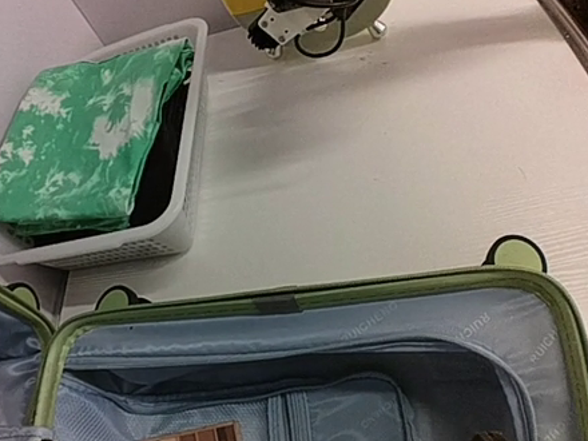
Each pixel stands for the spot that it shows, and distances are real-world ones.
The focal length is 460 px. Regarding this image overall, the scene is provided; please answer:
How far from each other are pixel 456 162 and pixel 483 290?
0.717ft

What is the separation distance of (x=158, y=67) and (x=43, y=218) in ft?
0.681

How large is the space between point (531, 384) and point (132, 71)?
504 mm

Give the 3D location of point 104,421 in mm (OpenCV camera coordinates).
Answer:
(-172, 185, 364)

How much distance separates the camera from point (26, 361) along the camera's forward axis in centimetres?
36.6

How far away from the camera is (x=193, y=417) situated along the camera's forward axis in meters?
0.387

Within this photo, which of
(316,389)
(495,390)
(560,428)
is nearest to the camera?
(560,428)

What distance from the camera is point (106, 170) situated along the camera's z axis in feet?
1.459

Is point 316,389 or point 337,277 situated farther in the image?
point 337,277

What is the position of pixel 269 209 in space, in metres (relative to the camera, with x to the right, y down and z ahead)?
(-0.027, -0.013, 0.505)

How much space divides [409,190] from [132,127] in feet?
0.973

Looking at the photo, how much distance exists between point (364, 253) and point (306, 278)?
0.205 feet

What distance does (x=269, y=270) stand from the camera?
46.4cm

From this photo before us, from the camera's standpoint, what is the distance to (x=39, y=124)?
500 millimetres

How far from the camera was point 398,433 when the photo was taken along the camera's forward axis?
0.341 meters

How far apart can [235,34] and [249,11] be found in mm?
156

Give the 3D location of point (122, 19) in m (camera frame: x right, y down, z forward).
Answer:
(-0.299, -0.363, 0.719)

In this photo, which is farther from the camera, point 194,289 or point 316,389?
point 194,289

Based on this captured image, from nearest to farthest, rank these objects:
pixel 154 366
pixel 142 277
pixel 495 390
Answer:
pixel 495 390
pixel 154 366
pixel 142 277

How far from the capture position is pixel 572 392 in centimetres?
23.9

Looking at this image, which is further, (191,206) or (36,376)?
(191,206)

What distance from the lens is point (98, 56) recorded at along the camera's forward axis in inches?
23.63

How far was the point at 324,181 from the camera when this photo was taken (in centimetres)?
50.6
